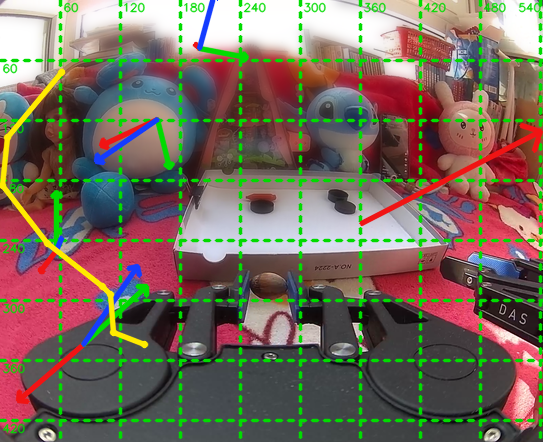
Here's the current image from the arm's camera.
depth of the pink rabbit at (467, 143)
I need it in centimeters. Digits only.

46.1

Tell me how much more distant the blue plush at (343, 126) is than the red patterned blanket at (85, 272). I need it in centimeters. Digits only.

18.9

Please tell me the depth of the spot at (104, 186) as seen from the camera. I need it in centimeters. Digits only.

27.1

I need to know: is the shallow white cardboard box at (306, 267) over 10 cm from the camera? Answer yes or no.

Yes.

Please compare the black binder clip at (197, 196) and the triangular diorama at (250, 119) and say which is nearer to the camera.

black binder clip

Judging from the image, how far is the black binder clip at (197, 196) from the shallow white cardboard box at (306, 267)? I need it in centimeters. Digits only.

16.8

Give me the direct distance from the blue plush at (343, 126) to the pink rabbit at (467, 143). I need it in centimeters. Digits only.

35.9

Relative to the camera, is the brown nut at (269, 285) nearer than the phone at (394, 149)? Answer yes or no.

Yes.

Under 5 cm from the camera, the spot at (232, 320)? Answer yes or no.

No.

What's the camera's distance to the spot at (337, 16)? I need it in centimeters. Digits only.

54.7

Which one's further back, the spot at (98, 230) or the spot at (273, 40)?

spot at (273, 40)

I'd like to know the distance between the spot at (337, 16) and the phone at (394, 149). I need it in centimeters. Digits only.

43.1

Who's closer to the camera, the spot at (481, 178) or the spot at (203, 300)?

spot at (203, 300)

